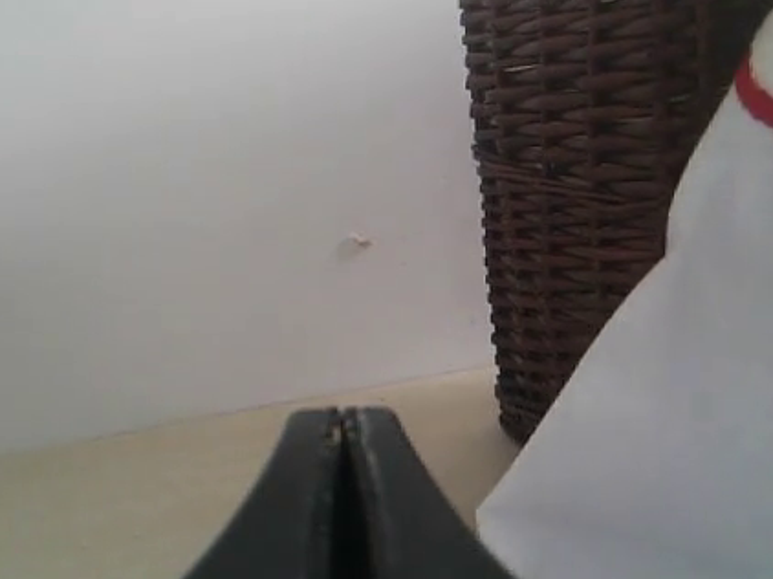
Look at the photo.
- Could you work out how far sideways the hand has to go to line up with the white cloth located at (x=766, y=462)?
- right 0.129 m
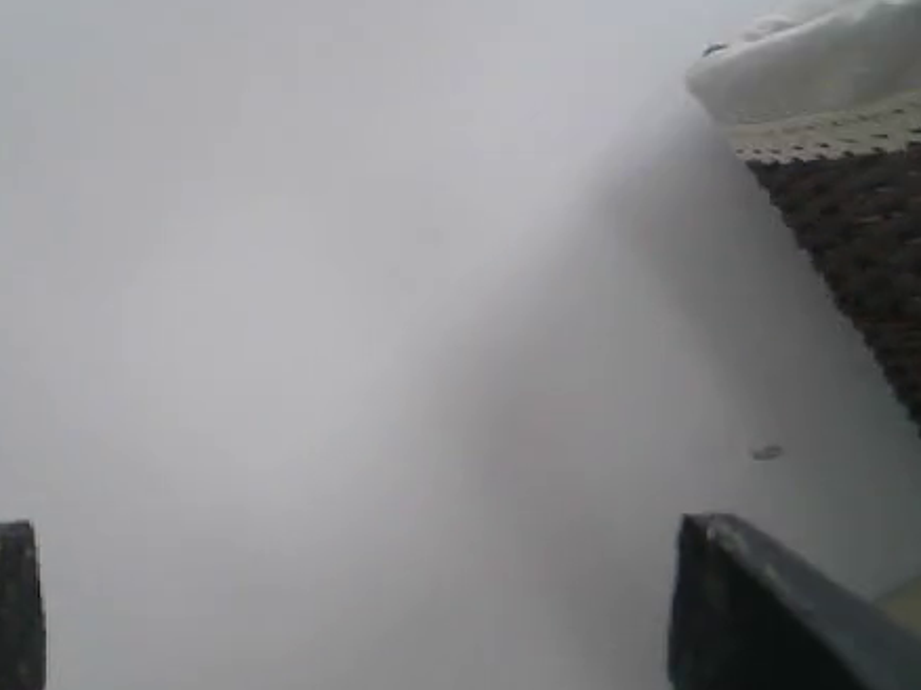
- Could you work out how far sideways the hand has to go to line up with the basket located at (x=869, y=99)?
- right 0.207 m
